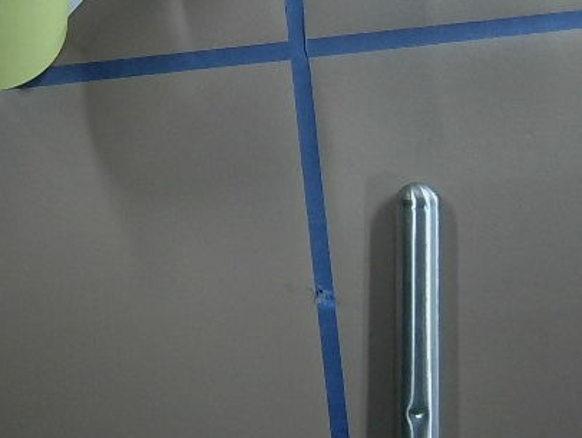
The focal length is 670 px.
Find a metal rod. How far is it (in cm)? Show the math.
Location: (419, 207)
Opposite edges: (399, 351), (439, 351)
Size in pixels = 439 - 399 = 40 px
Real size ≈ 2.1 cm
Depth = focal length × real size / size in pixels = 670 × 2.1 / 40 = 35.2 cm
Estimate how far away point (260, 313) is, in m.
0.360
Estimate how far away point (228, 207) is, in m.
0.358
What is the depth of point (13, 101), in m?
0.353
